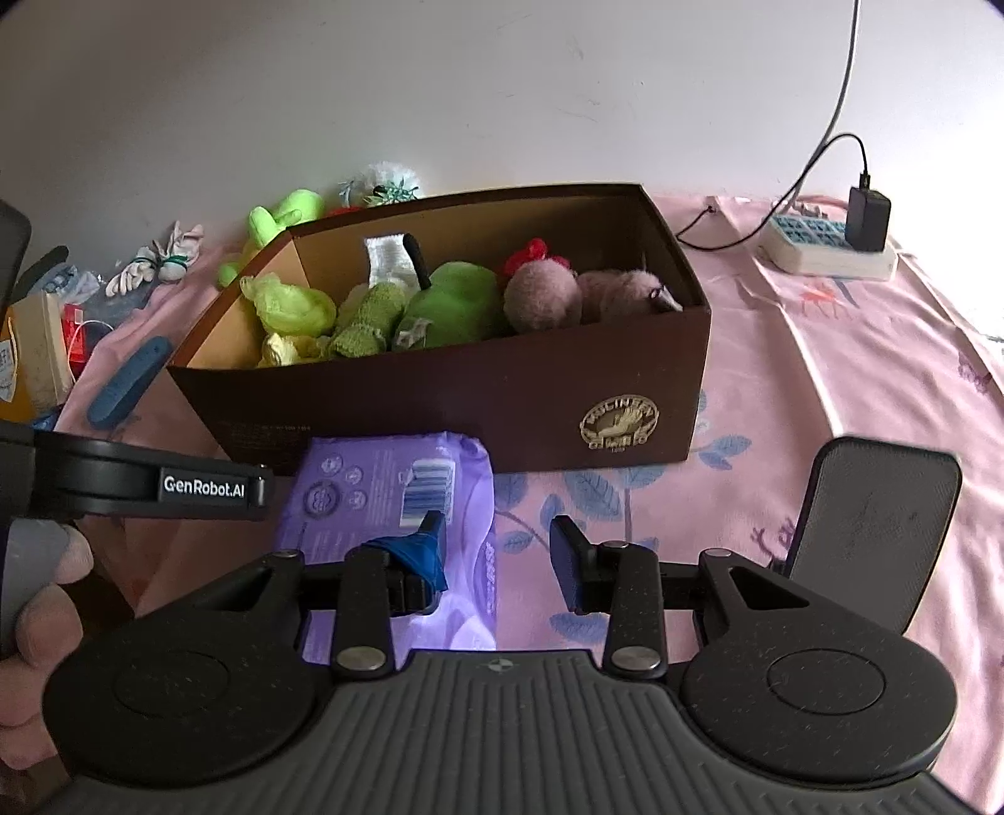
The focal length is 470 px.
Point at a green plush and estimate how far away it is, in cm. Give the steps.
Location: (368, 335)
Edges: (354, 313), (390, 339)
Size in pixels = √((390 − 354)² + (339 − 313)²) = 44 px
Actual size ≈ 2.7 cm
Depth = focal length × actual size ÷ size in pixels = 470 × 2.7 ÷ 44 = 28.8 cm
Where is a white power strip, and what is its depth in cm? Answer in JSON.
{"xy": [800, 244], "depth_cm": 39.6}
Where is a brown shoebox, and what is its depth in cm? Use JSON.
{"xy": [580, 397], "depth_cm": 23.1}
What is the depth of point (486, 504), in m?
0.224
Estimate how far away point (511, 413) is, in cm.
23.9
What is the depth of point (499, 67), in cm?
49.3
